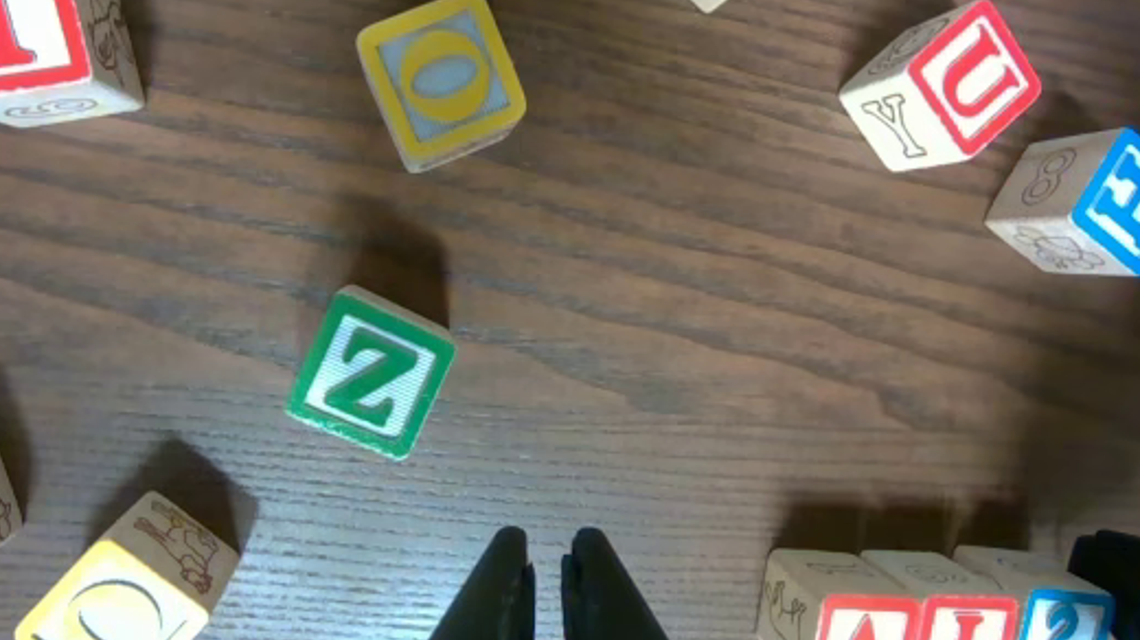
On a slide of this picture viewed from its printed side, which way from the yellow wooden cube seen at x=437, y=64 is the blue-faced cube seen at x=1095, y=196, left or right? right
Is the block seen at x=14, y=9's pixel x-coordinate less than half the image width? yes
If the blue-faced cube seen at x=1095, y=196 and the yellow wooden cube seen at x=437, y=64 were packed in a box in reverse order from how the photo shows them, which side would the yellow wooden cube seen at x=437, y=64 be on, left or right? right
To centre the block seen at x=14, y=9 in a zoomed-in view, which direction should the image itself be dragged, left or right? right
